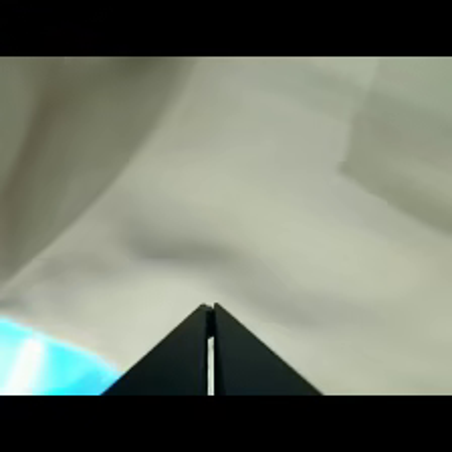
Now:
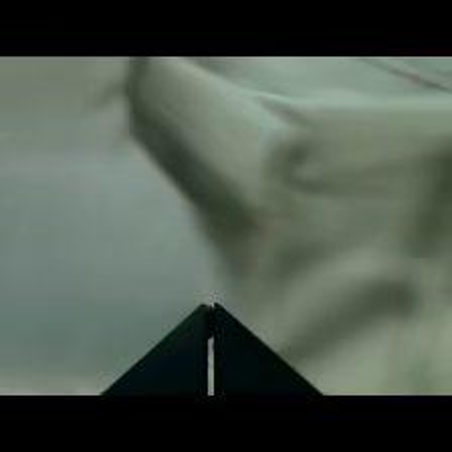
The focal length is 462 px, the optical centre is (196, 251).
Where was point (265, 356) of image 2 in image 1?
on the gripper
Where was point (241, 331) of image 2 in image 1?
on the gripper
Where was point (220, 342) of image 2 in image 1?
on the gripper
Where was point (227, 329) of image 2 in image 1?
on the gripper
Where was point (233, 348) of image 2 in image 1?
on the gripper
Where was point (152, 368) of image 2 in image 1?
on the gripper
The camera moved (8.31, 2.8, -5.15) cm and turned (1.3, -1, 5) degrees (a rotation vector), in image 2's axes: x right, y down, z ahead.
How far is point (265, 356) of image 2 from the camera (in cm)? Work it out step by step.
In image 1: it moves with the camera, so can't triangulate
Depth ~ 12.2 cm
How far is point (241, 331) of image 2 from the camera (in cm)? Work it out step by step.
In image 1: it moves with the camera, so can't triangulate
Depth ~ 13.9 cm
